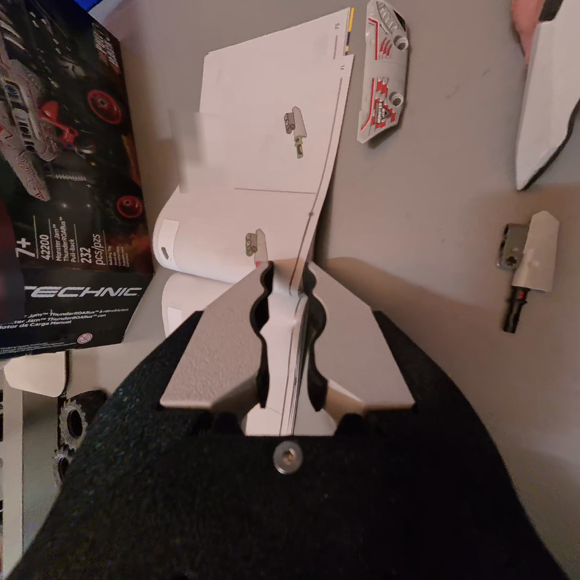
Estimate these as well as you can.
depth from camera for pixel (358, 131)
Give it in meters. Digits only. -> 0.147
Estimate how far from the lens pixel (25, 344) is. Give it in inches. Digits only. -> 7.4
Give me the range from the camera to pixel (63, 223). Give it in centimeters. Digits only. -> 18.0
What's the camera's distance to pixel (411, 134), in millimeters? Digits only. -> 149
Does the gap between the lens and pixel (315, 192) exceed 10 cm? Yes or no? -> Yes
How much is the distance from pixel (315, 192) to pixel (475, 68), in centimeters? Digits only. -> 10.8
